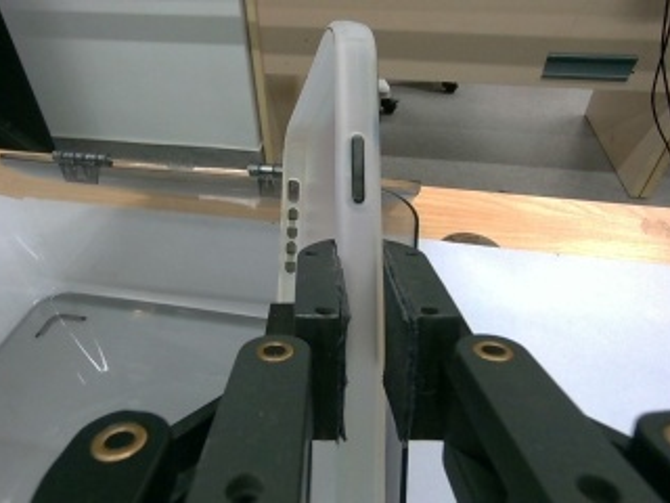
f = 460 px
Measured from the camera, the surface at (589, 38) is 1139 millimeters away.
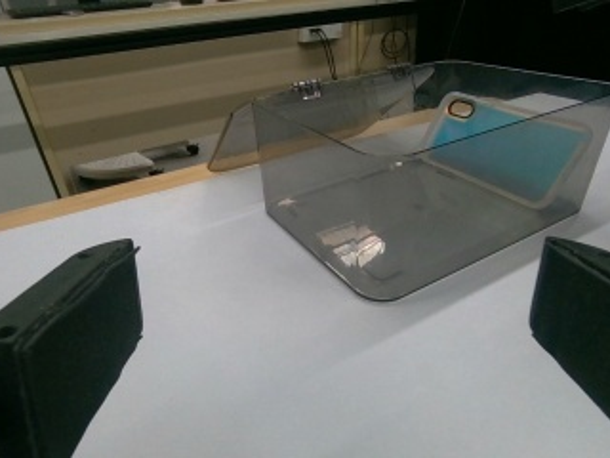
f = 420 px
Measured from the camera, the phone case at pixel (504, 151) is 248 millimeters away.
